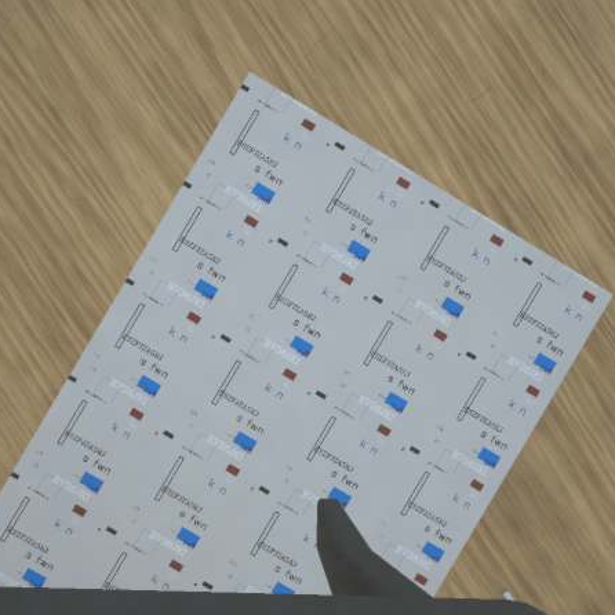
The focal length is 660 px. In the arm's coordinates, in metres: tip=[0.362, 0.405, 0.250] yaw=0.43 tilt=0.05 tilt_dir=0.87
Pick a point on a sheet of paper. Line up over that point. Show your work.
Sheet of paper: pixel (291, 377)
Spot straight below the gripper: (178, 398)
Gap right in the picture ≈ 0.055 m
Gap up in the picture ≈ 0.011 m
Picture right, in the arm's axes = (cos(yaw), sin(yaw)) = (cos(0.43), sin(0.43)) = (0.909, 0.417)
Picture up, in the arm's axes = (-sin(yaw), cos(yaw)) = (-0.417, 0.909)
Move = gap right · picture right + gap up · picture up = 0.055 · (0.909, 0.417) + 0.011 · (-0.417, 0.909) = (0.045, 0.033) m
New position = tip + move = (0.362, 0.405) + (0.045, 0.033) = (0.407, 0.438) m
Distance to move = √(0.045² + 0.033²) = 0.056 m
Lined up before moving (within 0.02 m)? 0.056 ≥ 0.02, so no
